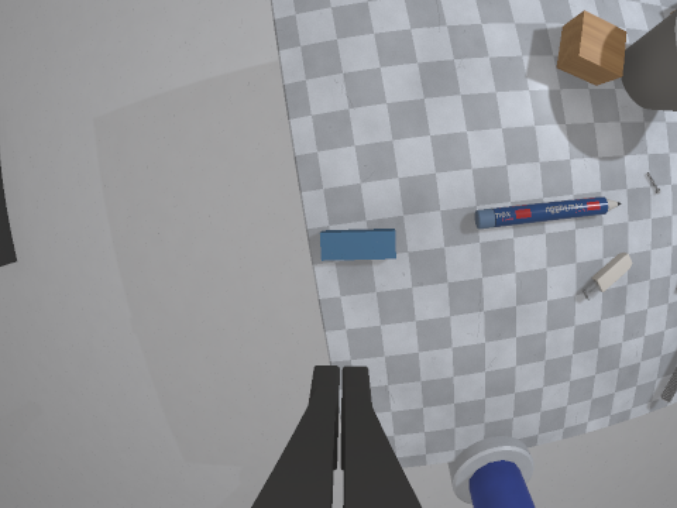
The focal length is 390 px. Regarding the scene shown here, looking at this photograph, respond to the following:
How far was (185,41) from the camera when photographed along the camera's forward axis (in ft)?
2.906

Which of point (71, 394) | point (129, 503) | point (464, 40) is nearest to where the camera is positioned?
point (464, 40)

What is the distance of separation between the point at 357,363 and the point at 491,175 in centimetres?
19.9

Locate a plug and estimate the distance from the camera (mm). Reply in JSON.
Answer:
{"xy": [607, 275], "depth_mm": 289}

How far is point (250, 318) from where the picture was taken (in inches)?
40.50

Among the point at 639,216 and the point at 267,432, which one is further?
the point at 267,432

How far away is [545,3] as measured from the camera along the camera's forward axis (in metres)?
0.256

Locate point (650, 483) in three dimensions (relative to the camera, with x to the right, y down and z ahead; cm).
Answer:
(130.0, 95.2, 104.4)

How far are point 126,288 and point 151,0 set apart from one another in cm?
86.1

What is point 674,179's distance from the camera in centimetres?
27.3

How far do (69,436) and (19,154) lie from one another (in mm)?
1146

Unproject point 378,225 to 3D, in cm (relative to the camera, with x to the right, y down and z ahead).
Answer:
(3.2, -2.3, 31.3)

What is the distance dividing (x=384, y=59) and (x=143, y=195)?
91.3 cm

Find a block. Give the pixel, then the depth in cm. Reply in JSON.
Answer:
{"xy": [358, 244], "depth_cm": 30.3}

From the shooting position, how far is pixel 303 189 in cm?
31.2

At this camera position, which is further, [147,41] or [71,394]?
[71,394]

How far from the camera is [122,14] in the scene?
2.883ft

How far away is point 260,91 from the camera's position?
900mm

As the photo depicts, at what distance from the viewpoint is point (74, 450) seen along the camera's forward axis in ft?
4.144

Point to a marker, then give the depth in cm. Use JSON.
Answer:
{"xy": [543, 212], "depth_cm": 28.1}

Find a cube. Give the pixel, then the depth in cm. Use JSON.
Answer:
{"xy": [591, 50], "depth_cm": 22.5}
